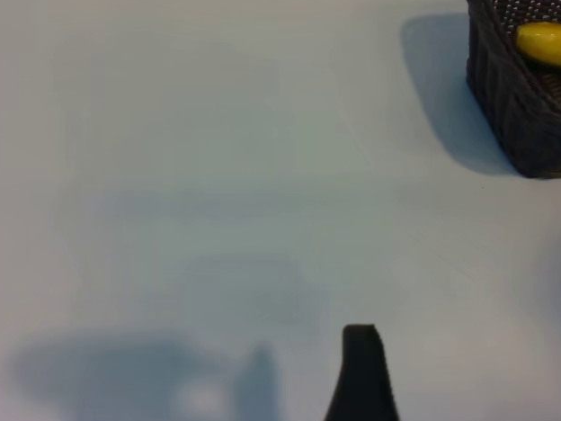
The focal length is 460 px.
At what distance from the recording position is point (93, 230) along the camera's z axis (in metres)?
0.31

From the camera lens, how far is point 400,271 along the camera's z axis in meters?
0.31

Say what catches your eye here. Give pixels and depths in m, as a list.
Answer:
- basket (512,112): 0.330 m
- banana (542,41): 0.377 m

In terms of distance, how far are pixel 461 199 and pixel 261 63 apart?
0.20m

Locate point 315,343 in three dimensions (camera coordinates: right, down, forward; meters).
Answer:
(0.021, 0.079, 0.281)

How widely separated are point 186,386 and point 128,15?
327mm

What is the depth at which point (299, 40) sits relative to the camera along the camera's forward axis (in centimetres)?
42.0

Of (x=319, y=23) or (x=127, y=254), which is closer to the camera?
(x=127, y=254)

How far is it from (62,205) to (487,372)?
11.45 inches

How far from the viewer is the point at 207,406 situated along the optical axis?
10.18 inches

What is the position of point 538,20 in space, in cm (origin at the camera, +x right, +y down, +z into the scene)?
(22.8, -16.8, 40.8)

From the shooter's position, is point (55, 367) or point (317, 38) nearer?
point (55, 367)

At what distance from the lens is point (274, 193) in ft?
1.10

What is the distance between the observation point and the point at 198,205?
325mm

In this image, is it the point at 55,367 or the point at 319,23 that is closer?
the point at 55,367

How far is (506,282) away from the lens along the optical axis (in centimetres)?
31.0

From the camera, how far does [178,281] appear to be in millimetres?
297

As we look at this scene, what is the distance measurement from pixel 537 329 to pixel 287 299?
15.8 cm
